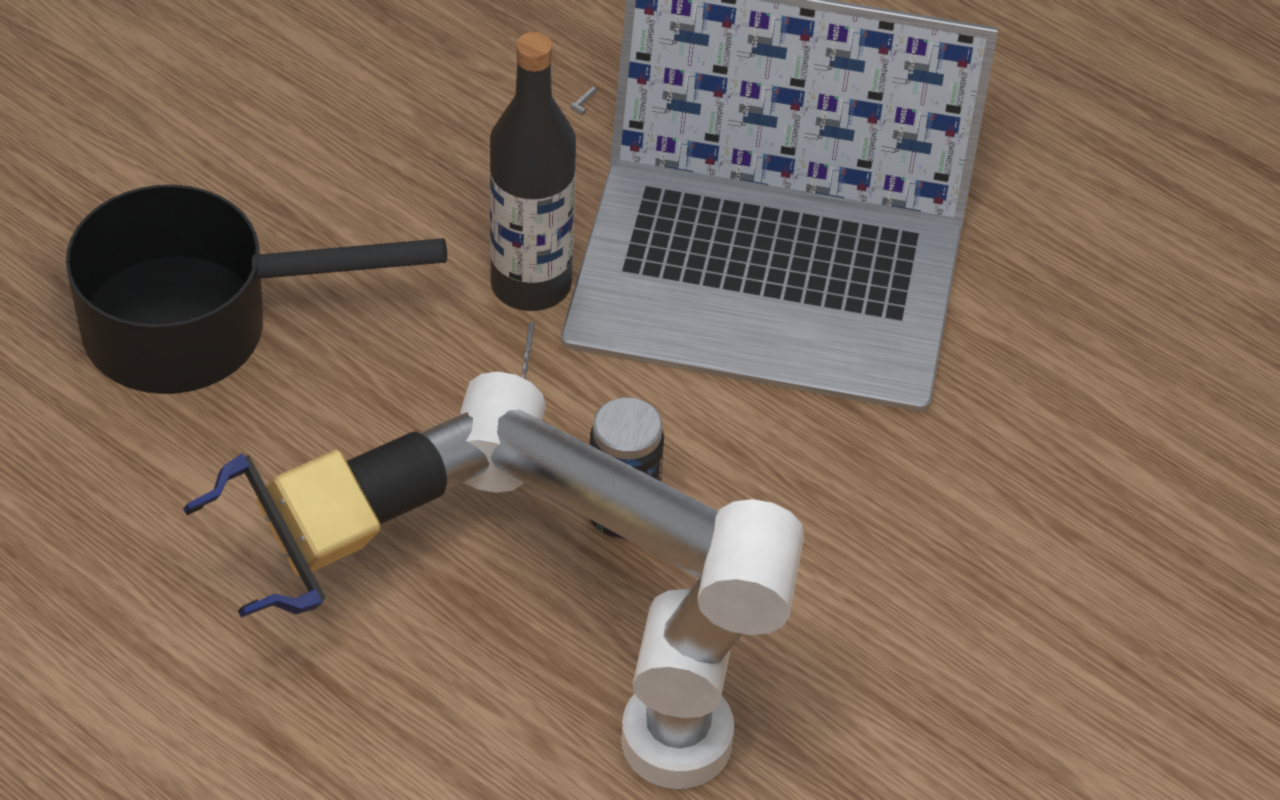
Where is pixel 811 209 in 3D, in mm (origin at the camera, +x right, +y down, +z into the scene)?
(163, -181, 2711)

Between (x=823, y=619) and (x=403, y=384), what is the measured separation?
0.444 metres

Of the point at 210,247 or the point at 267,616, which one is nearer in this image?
the point at 267,616

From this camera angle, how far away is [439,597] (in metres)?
2.426

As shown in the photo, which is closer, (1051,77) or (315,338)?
(315,338)

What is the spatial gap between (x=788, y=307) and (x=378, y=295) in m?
0.378

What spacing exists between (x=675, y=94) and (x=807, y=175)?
0.147 m

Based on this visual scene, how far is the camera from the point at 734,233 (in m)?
2.688

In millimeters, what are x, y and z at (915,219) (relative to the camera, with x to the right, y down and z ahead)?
(261, -171, 2708)

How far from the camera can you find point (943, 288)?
8.709ft

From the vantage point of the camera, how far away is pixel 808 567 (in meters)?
2.461

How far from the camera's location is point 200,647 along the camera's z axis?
7.825 ft

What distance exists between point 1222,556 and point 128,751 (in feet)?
3.108

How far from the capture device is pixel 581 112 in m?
2.792

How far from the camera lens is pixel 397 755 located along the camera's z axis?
232.6 cm

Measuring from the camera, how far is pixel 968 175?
2673mm

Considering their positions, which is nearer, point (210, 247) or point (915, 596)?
point (915, 596)
